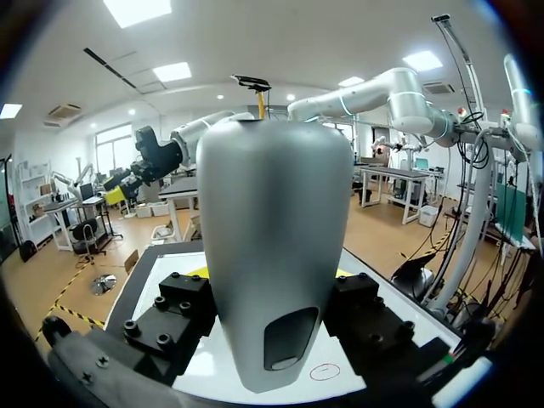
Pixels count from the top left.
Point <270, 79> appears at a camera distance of 124.8 inches.
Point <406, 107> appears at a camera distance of 12.5 inches.
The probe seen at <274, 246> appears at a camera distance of 2.3 inches.
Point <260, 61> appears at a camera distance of 92.5 inches.
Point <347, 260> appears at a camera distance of 17.9 inches.
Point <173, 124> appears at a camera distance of 165.2 inches.
